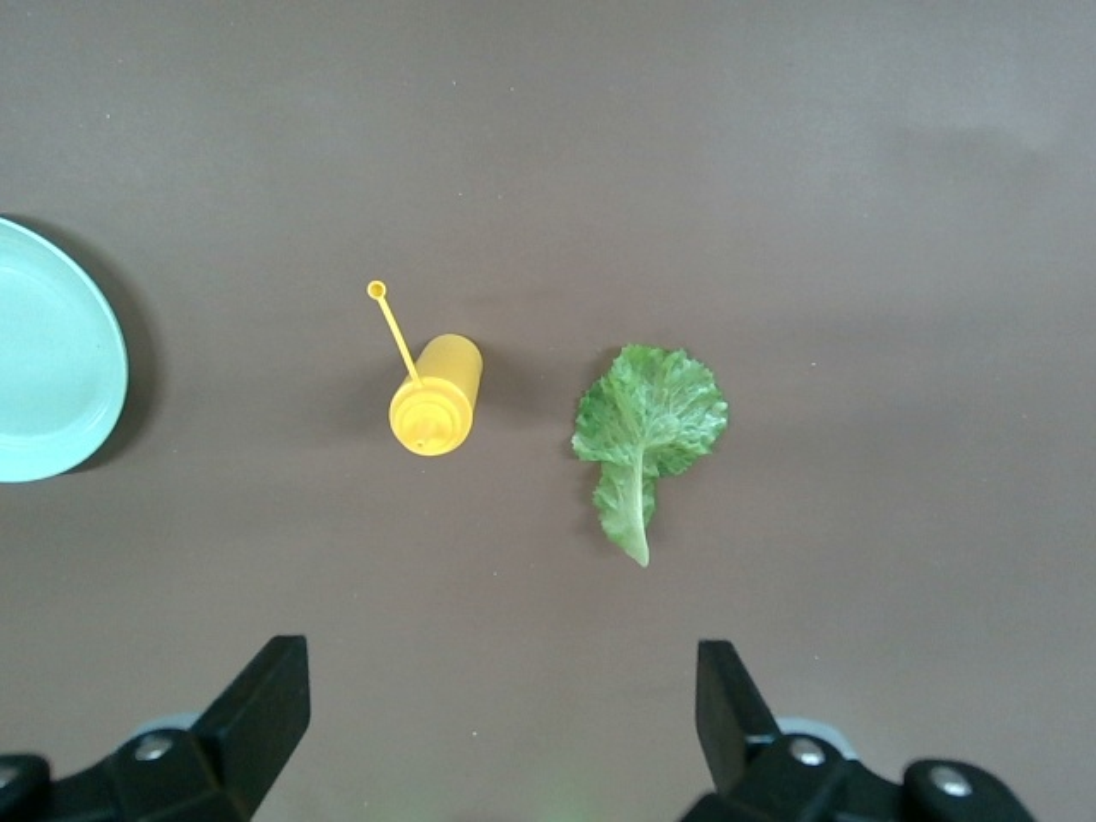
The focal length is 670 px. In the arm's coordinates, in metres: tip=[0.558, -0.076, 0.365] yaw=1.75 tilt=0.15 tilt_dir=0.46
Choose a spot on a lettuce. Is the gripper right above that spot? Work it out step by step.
Lettuce: at (656, 411)
Where the gripper would land: (512, 368)
Gap right in the image ~ 0.110 m
Gap up in the image ~ -0.033 m
Image right, in the arm's axes = (cos(yaw), sin(yaw)) = (cos(1.75), sin(1.75)) = (-0.178, 0.984)
Image up, in the arm's axes = (-sin(yaw), cos(yaw)) = (-0.984, -0.178)
Move = gap right * image right + gap up * image up = 0.110 * (-0.178, 0.984) + (-0.033) * (-0.984, -0.178) = (0.013, 0.114) m
Goal = tip + move = (0.558, -0.076) + (0.013, 0.114) = (0.571, 0.038) m
Distance to move = sqrt(0.013**2 + 0.114**2) = 0.115 m
Lined up (within 0.02 m)? 0.115 >= 0.02, so no
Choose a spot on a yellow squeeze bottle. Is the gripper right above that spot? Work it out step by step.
Yellow squeeze bottle: at (432, 410)
Where the gripper would land: (512, 368)
Gap right in the image ~ -0.044 m
Gap up in the image ~ 0.007 m (measured parallel to the ground, though from here the point appears below the landing spot)
Image right, in the arm's axes = (cos(yaw), sin(yaw)) = (cos(1.75), sin(1.75)) = (-0.178, 0.984)
Image up, in the arm's axes = (-sin(yaw), cos(yaw)) = (-0.984, -0.178)
Move = gap right * image right + gap up * image up = -0.044 * (-0.178, 0.984) + 0.007 * (-0.984, -0.178) = (0.001, -0.045) m
Goal = tip + move = (0.558, -0.076) + (0.001, -0.045) = (0.559, -0.121) m
Distance to move = sqrt(0.001**2 + (-0.045)**2) = 0.045 m
Lined up (within 0.02 m)? 0.045 >= 0.02, so no
